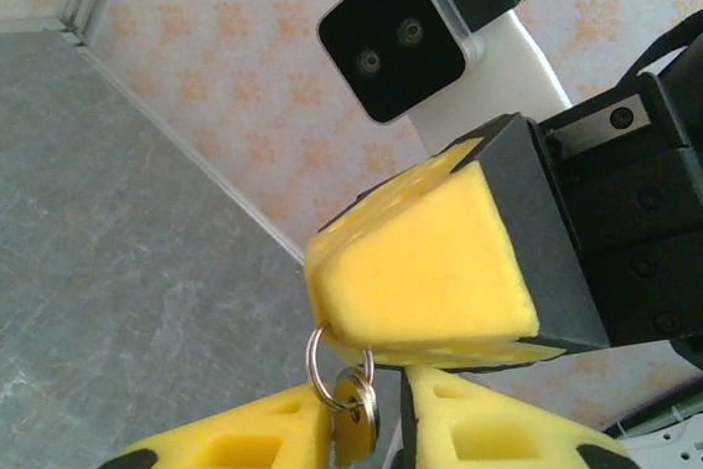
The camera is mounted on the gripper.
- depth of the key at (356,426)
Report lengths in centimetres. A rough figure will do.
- 8 centimetres
